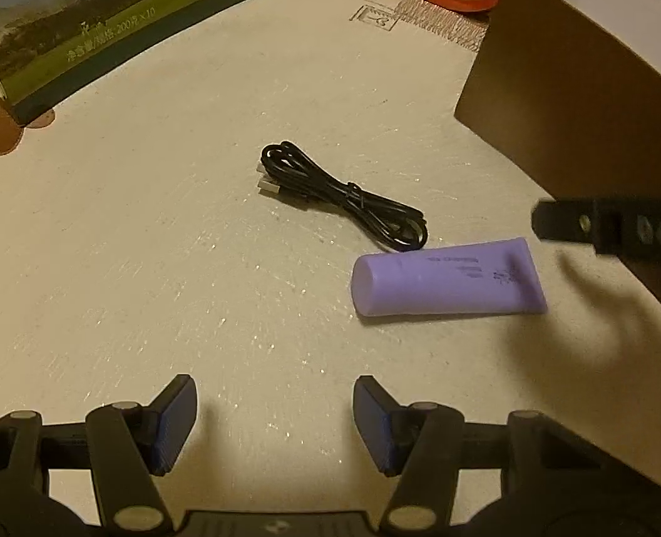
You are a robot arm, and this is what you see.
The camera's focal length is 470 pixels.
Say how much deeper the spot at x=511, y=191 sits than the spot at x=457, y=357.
5.7 cm
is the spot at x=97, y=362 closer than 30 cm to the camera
yes
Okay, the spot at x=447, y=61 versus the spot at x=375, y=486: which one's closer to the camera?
the spot at x=375, y=486
